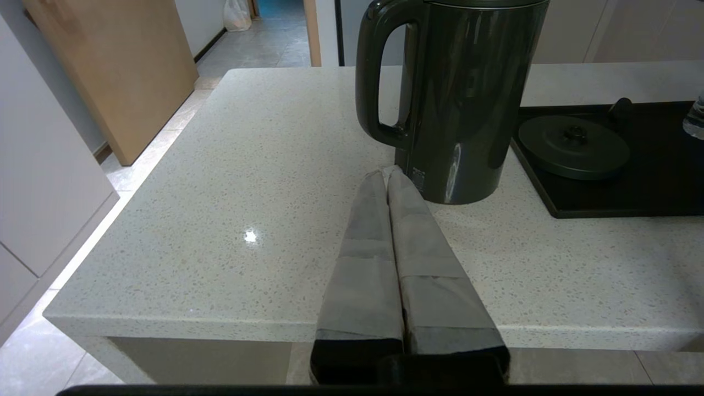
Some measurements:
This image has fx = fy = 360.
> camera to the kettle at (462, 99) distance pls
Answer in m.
About 0.362 m.
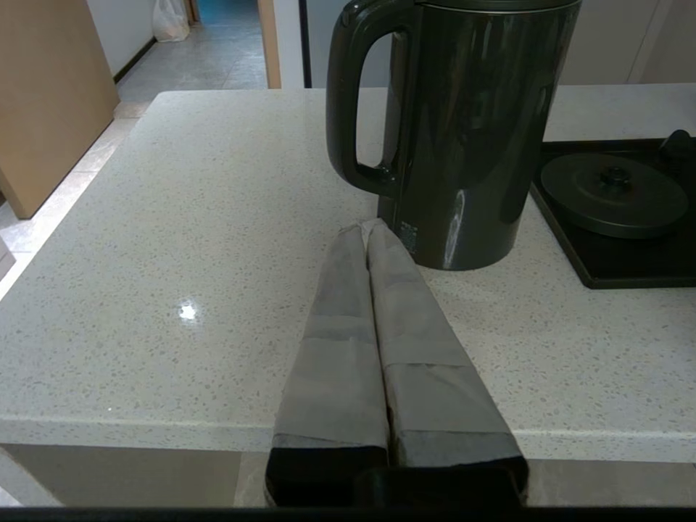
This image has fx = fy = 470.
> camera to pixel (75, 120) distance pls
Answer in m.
About 2.585 m.
